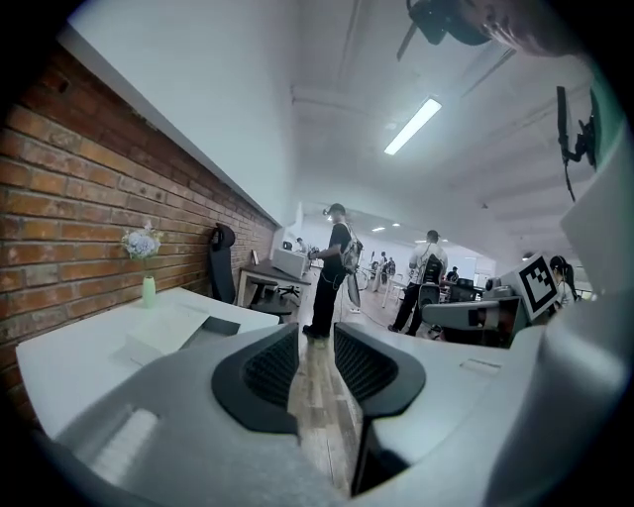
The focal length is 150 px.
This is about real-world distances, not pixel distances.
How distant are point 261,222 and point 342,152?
2178mm

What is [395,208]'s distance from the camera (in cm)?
309.9

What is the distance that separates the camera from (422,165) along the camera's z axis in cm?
242.6

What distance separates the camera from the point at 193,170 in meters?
0.604

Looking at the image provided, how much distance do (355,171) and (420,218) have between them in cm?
192.4

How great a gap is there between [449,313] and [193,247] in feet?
3.613

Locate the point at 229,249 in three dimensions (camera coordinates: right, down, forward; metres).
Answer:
(-0.712, -0.022, 1.145)

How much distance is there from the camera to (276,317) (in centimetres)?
68.8

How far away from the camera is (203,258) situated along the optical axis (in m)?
0.880

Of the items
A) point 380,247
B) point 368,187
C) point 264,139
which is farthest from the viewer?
point 380,247

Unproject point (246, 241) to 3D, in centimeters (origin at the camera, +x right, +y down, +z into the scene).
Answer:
(-77.7, -12.0, 160.1)

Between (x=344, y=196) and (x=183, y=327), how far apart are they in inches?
128.25

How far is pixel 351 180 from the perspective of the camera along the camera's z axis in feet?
9.917

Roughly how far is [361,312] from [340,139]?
3.474 meters

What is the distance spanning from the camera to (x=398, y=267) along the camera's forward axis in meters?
4.559

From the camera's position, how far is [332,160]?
296.2 cm

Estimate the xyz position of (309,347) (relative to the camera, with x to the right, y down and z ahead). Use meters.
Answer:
(-0.061, 1.123, 1.577)

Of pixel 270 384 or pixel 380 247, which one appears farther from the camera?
pixel 380 247

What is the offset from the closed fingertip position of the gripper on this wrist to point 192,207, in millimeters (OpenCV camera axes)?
(-694, -303, 574)

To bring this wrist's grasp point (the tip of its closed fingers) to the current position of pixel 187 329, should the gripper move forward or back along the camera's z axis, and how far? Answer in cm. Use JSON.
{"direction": "forward", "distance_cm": 20.8}

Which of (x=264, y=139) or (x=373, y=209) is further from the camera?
(x=373, y=209)

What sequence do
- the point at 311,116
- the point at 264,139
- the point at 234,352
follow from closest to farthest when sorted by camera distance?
the point at 234,352 < the point at 264,139 < the point at 311,116

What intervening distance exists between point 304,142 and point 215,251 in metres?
2.780

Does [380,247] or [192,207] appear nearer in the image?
[192,207]

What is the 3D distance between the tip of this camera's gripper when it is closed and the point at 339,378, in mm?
1542

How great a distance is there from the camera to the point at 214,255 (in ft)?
2.494

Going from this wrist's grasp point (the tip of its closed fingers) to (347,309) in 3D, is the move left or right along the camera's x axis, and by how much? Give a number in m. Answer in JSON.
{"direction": "right", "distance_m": 0.693}
